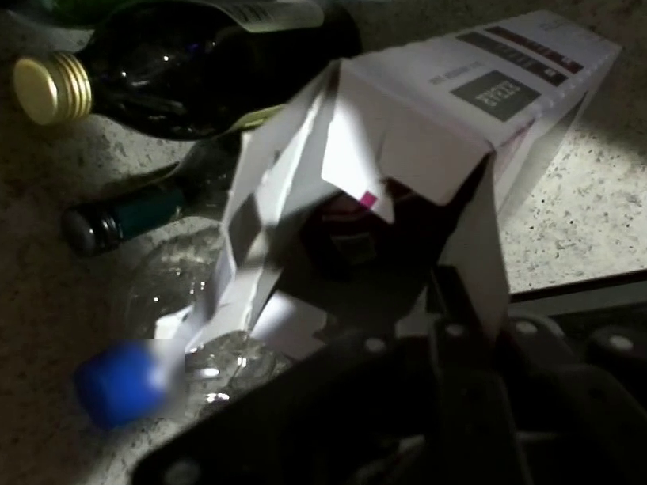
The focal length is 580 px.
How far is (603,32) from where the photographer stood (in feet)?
1.18

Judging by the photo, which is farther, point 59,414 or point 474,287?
point 59,414

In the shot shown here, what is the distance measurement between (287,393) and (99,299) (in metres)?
0.30

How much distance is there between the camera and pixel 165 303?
39.7 centimetres

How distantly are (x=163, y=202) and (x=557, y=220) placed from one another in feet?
0.90

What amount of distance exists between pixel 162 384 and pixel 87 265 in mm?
105

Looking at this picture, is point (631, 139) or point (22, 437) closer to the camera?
point (22, 437)

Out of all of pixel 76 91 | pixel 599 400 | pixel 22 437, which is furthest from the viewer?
pixel 22 437

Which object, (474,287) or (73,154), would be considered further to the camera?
(73,154)

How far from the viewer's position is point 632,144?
370mm

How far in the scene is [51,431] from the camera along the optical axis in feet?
1.11

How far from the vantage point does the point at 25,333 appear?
340 mm

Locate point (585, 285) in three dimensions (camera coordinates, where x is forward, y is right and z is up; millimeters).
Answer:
(416, 191, -31)

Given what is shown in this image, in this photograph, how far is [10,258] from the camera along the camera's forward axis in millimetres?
343

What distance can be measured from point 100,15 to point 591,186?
13.38 inches

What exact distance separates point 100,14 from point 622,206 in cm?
36.1

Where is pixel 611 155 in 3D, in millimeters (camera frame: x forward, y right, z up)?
(380, 192, 58)

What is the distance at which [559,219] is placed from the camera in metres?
0.41

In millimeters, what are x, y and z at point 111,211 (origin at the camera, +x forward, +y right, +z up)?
(335, -120, 18)

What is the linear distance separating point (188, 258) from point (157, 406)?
0.421 ft

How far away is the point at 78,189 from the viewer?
38.2 cm

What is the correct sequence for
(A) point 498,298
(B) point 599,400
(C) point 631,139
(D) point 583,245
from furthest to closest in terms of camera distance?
1. (D) point 583,245
2. (C) point 631,139
3. (A) point 498,298
4. (B) point 599,400

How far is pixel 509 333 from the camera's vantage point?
125mm
